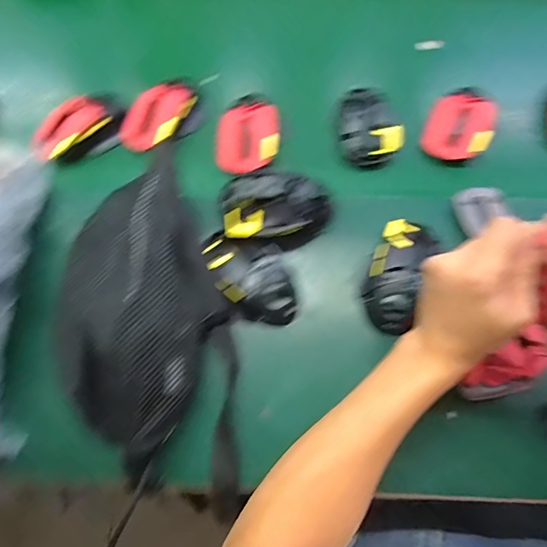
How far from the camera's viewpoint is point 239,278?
0.40m

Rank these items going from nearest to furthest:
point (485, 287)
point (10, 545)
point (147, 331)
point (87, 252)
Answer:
point (485, 287), point (147, 331), point (87, 252), point (10, 545)

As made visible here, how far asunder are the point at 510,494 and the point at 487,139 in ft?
1.17

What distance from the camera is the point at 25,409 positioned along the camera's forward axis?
1.254ft

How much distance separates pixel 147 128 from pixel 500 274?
0.40 meters

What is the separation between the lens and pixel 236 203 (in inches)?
16.26

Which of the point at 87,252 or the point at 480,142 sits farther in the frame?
the point at 480,142

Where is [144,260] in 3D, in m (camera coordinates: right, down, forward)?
(-0.117, -0.012, 0.370)

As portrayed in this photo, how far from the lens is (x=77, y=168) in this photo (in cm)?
47.8

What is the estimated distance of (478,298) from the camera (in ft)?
0.94

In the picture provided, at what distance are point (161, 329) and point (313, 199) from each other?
192 mm

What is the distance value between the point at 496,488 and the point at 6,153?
1.870 ft

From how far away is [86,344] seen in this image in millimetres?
346

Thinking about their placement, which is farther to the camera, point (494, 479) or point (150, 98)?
point (150, 98)

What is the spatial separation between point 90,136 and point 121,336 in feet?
0.90

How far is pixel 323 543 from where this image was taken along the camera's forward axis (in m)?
0.30

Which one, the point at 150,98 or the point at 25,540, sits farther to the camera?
the point at 25,540

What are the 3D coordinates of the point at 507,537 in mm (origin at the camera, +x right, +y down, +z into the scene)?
(245, 276, 425)

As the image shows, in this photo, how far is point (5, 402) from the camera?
37.4cm

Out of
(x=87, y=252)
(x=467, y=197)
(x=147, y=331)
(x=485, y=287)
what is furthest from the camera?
(x=467, y=197)

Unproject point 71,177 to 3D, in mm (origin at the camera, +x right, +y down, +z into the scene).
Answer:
(-235, -112, 473)

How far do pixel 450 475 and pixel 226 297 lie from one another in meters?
0.26

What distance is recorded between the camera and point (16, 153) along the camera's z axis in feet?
1.42
